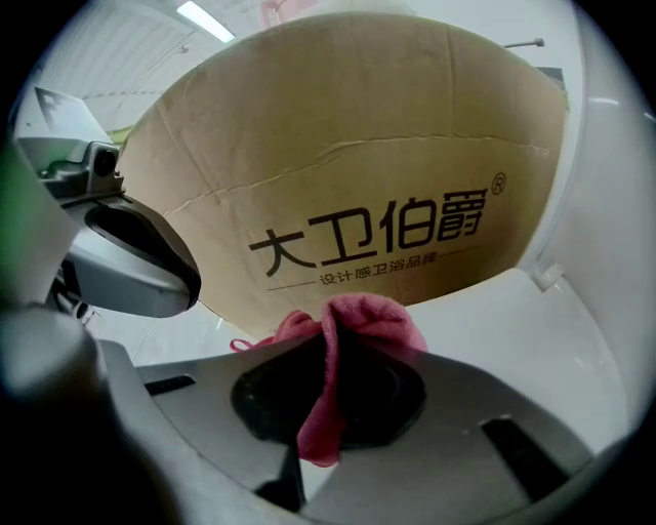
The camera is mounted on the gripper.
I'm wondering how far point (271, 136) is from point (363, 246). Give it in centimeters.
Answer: 16.8
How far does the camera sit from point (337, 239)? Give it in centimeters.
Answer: 20.1
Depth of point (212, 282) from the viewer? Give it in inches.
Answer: 9.9
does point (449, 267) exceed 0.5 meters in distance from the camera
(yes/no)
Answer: No
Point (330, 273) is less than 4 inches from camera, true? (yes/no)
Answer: No
